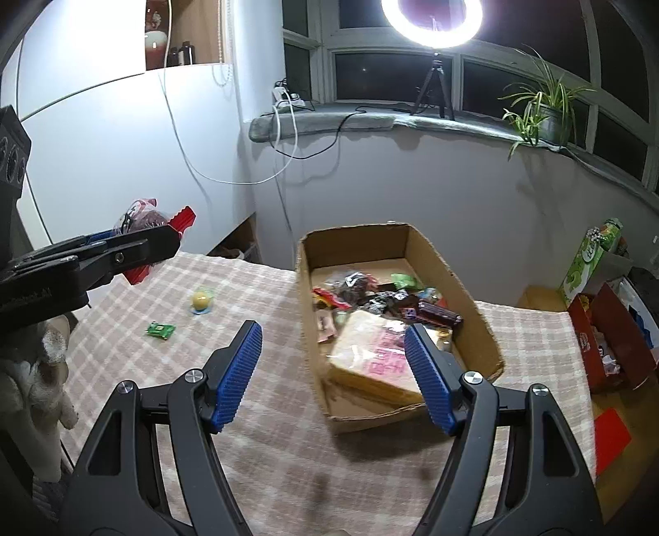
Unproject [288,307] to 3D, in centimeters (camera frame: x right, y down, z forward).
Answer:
(-5.6, 6.2, 32.4)

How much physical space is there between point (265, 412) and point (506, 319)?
0.32 m

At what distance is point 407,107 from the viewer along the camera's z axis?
1030 millimetres

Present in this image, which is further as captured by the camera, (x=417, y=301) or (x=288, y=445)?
(x=417, y=301)

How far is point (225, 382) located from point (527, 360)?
0.32 metres

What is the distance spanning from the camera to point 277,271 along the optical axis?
387mm

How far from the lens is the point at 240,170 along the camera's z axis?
726mm

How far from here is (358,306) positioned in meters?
0.30

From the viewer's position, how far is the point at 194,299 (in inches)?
12.47

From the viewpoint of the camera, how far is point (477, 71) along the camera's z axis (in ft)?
2.77

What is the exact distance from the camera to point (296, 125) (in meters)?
0.62

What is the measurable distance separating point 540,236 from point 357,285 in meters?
0.63

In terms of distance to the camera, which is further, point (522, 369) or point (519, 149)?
point (519, 149)

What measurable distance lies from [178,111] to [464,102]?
125.2 cm

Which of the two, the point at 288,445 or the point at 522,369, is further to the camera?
the point at 522,369

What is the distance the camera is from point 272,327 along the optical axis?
0.30m

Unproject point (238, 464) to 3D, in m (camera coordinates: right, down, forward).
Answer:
(-0.084, 0.184, 0.162)
